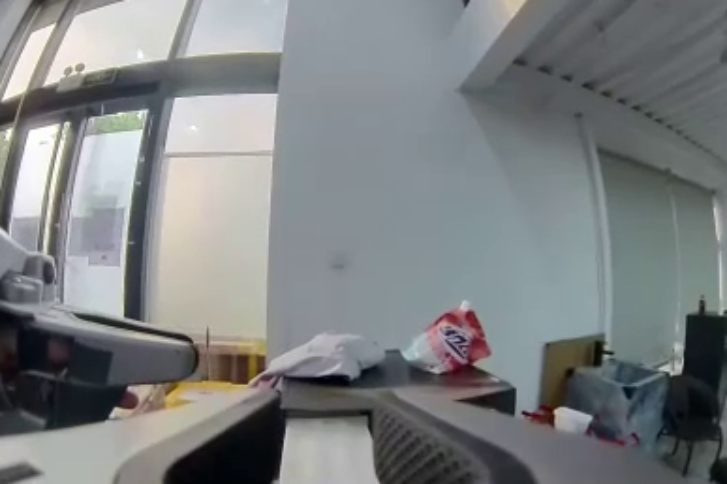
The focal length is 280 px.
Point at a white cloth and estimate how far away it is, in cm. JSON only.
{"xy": [329, 355], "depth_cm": 74.5}
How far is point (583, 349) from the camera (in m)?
1.472
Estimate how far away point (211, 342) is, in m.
1.775
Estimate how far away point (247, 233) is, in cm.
179.8
